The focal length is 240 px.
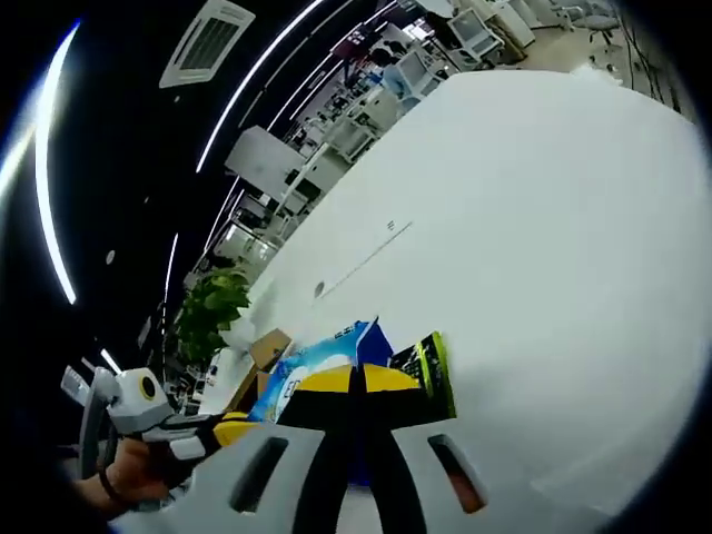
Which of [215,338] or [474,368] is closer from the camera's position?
[474,368]

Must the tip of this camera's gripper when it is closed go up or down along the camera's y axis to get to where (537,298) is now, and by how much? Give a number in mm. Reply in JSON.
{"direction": "up", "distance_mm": 24}

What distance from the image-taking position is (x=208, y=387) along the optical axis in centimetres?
113.0

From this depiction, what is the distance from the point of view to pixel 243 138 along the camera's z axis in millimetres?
4621

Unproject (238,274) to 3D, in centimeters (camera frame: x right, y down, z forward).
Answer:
(-43.6, 4.3, 78.7)

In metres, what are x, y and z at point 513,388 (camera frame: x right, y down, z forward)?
(0.122, 0.098, 0.133)

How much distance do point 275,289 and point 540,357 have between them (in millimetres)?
825

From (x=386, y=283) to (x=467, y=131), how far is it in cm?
33.2

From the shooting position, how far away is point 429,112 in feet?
1.871

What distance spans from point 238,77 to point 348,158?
2392 mm

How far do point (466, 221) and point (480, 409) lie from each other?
21.5cm

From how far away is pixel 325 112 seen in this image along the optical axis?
17.385ft

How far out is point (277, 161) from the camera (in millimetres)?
5099

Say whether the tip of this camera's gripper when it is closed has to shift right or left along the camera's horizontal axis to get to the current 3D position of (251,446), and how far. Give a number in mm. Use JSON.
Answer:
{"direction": "left", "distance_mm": 41}

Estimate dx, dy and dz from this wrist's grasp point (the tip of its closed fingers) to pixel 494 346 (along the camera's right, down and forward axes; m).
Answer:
(0.107, 0.017, 0.040)

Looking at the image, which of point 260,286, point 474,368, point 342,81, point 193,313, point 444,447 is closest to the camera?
point 444,447

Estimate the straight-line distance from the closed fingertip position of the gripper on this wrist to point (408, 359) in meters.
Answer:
0.116

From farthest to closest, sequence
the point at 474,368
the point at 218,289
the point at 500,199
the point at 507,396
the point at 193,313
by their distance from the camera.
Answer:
1. the point at 218,289
2. the point at 193,313
3. the point at 500,199
4. the point at 474,368
5. the point at 507,396

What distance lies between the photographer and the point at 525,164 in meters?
0.225

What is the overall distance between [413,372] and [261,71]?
5063 mm

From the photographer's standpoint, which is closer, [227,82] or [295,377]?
[295,377]

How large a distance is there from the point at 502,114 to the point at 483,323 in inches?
14.91

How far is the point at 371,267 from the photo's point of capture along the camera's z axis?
1.282ft

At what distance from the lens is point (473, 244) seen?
9.65 inches

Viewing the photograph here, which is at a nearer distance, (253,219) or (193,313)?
(193,313)

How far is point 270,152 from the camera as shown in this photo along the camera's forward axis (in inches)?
196.59

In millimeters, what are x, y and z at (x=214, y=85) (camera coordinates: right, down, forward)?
(-2149, -2672, 2261)
